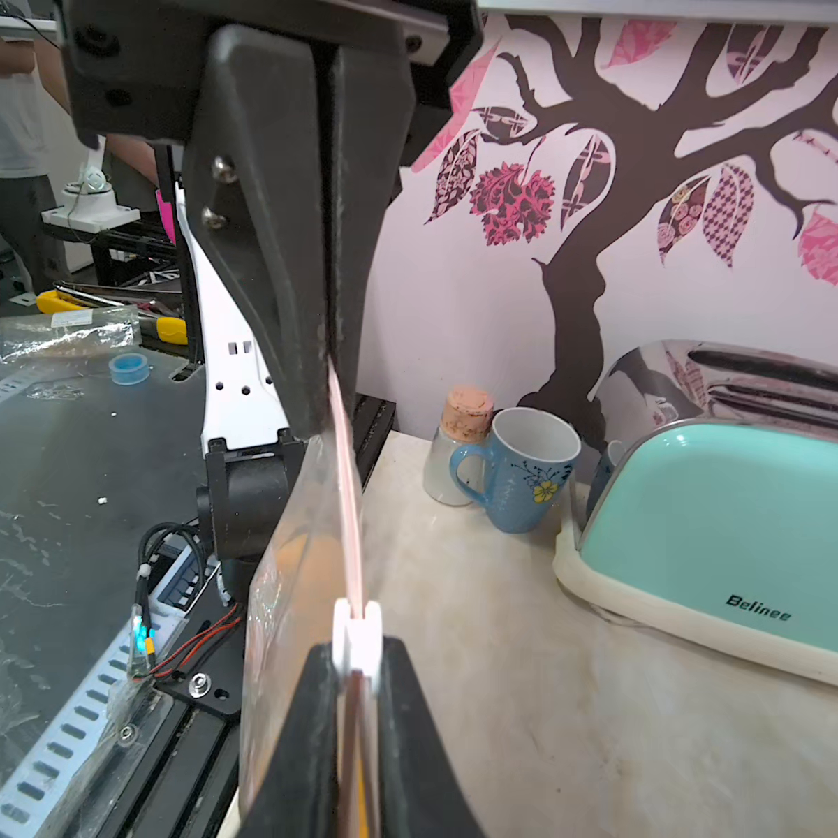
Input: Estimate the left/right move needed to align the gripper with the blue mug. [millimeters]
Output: The left/right displacement of the blue mug relative to the tool tip is 167 millimeters right.
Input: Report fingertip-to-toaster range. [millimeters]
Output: From the fingertips, the distance to the toaster comes to 383 millimeters.
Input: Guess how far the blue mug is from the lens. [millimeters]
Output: The range from the camera to the blue mug is 464 millimeters.
